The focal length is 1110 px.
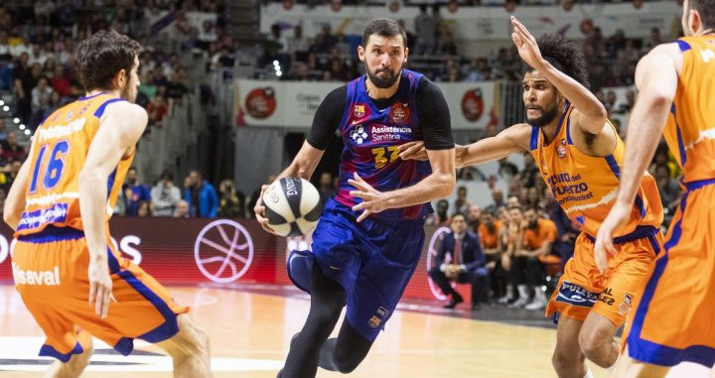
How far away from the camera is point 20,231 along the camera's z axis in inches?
195

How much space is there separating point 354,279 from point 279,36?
19.3m

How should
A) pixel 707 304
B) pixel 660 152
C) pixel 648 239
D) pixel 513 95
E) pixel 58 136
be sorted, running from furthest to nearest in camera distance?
1. pixel 513 95
2. pixel 660 152
3. pixel 648 239
4. pixel 58 136
5. pixel 707 304

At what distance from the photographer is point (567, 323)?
19.8ft

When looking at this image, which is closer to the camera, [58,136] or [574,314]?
[58,136]

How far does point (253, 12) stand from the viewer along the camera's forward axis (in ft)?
86.8

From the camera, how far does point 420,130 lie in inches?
242

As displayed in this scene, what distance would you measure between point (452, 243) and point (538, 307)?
4.72 ft

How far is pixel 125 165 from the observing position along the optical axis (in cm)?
501

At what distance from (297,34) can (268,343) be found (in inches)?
574

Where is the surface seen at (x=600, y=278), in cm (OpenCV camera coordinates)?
(132, 48, 600)

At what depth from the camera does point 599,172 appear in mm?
5887

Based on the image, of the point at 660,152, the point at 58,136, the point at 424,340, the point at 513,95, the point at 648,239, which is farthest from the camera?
the point at 513,95

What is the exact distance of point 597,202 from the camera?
593 cm

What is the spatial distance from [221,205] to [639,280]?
551 inches

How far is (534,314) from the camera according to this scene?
47.2ft

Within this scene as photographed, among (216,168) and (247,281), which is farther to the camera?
(216,168)

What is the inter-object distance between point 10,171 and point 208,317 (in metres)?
6.32

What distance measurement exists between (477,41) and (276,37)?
4473 mm

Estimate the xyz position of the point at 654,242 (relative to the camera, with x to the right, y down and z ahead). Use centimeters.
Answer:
(161, 29, 599)

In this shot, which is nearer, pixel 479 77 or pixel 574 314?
pixel 574 314

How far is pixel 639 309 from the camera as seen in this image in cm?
412

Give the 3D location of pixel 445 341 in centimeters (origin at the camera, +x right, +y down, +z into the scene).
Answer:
(87, 152, 1098)
